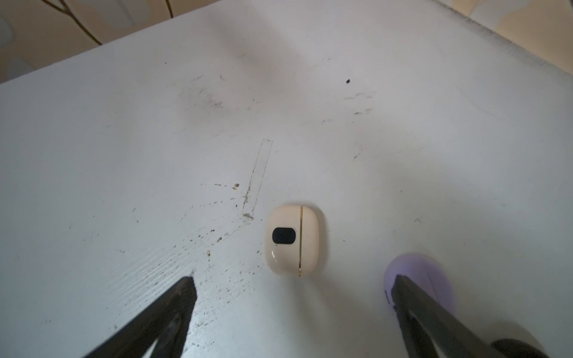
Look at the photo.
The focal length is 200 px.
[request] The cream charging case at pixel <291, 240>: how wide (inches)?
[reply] 1.8 inches
